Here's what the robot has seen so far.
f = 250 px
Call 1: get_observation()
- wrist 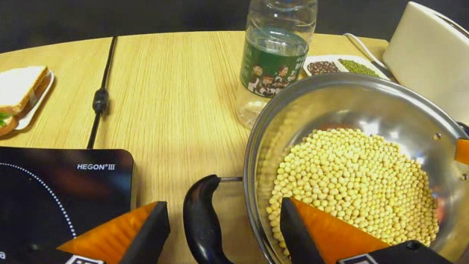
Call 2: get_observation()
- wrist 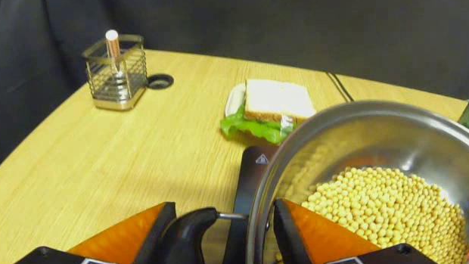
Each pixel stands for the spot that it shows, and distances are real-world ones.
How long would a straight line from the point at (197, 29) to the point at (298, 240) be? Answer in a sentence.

The estimated distance from the point at (298, 240) to the point at (197, 29) is 0.585 meters.

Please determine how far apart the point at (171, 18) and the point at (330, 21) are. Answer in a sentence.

Taking depth into account, the point at (171, 18) and the point at (330, 21) are 0.399 meters apart.

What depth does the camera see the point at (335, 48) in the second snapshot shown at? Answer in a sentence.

The range from the camera to the point at (335, 48) in the second snapshot shown is 0.534 meters.

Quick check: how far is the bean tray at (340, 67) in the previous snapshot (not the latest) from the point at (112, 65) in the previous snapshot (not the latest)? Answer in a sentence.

A straight line from the bean tray at (340, 67) in the previous snapshot (not the latest) to the point at (112, 65) in the previous snapshot (not the latest) would be 0.380 meters long.

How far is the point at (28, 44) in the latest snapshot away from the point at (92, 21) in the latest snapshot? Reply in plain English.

Straight-line distance, the point at (28, 44) in the latest snapshot to the point at (92, 21) in the latest snapshot: 0.262 meters.

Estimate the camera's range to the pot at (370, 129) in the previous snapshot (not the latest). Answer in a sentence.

The pot at (370, 129) in the previous snapshot (not the latest) has a depth from the camera of 0.265 meters.

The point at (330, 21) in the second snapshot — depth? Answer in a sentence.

The z-distance from the camera to the point at (330, 21) in the second snapshot is 0.483 meters.

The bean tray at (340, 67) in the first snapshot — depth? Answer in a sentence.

The z-distance from the camera to the bean tray at (340, 67) in the first snapshot is 0.373 meters.

